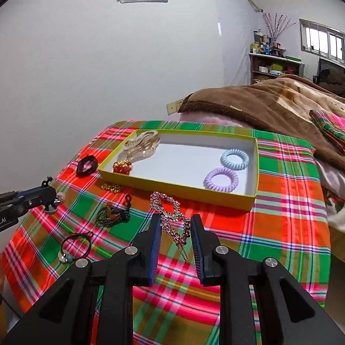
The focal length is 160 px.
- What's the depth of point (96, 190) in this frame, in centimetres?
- 29.5 cm, roughly.
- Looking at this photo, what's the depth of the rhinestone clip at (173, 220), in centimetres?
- 13.6 cm or so.
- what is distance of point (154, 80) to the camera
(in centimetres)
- The camera is 101.3 cm from point (154, 80).
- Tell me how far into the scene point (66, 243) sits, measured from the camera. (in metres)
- Depth: 0.212 m.
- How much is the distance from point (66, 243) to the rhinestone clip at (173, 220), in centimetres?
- roughly 20.7 cm
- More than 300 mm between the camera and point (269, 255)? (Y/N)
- N.
